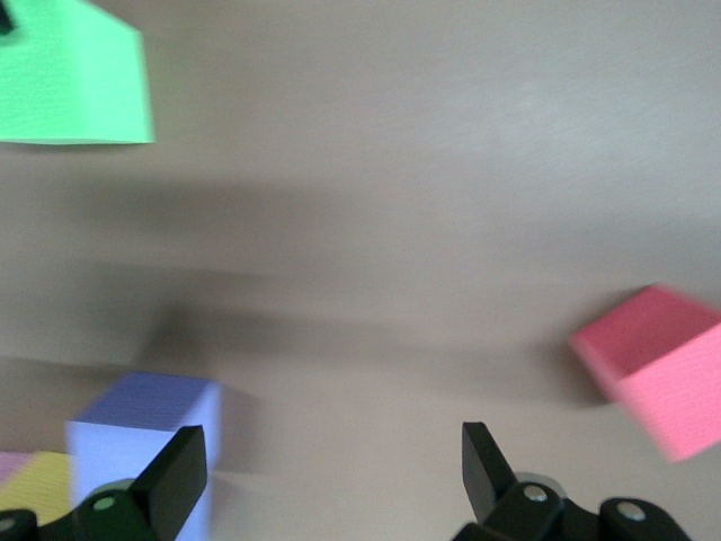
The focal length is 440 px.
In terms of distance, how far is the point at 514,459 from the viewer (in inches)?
11.83

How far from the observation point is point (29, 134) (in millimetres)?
194

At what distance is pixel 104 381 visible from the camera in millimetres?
286

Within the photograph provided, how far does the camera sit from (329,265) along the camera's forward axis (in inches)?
10.58

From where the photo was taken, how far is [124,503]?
0.103m

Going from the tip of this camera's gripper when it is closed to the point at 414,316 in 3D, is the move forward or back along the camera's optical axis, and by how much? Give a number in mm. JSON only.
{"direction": "forward", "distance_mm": 113}

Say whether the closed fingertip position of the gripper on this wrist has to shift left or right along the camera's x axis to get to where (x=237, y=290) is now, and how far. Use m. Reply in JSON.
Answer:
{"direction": "left", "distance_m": 0.068}

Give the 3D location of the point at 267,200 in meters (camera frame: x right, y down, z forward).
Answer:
(-0.057, -0.043, 0.258)

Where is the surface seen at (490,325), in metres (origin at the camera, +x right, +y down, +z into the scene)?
(0.081, 0.034, 0.277)

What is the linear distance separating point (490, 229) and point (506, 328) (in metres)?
0.065

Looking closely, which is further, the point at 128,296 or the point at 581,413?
the point at 581,413

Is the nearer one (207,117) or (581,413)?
(207,117)

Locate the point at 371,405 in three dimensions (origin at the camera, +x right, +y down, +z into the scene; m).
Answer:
(0.005, 0.089, 0.293)

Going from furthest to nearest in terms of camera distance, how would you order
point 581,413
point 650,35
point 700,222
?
point 581,413 > point 700,222 > point 650,35

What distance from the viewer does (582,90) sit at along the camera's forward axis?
241mm

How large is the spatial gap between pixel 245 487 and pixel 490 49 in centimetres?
32.6

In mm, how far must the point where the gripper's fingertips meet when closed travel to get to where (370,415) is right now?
137

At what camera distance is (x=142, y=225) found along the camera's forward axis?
25.8 centimetres

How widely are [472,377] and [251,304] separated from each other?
15.0cm

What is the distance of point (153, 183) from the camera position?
9.94 inches

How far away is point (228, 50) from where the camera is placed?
0.239 m

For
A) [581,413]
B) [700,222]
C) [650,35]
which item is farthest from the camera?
[581,413]

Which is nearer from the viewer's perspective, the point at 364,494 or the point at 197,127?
the point at 197,127

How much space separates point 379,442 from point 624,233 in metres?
0.207

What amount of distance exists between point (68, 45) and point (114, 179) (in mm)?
80

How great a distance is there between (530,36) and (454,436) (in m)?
0.250

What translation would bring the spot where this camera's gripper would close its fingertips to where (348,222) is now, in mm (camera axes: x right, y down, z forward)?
(2, -90, 98)
